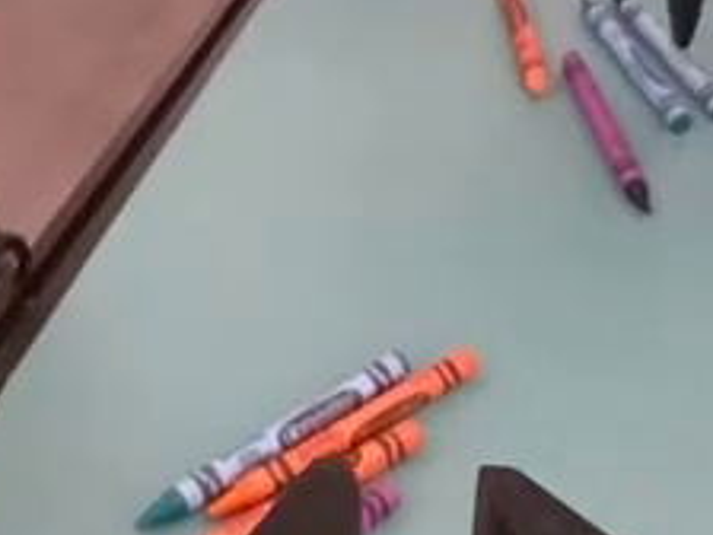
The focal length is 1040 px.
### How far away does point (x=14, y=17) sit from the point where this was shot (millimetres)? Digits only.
1868

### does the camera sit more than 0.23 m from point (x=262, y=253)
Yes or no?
Yes

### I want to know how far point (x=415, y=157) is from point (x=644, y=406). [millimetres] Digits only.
126

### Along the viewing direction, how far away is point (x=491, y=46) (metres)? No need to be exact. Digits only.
0.43

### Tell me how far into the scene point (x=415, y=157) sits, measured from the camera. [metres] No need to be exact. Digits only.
0.38

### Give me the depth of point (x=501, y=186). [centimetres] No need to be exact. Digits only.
37

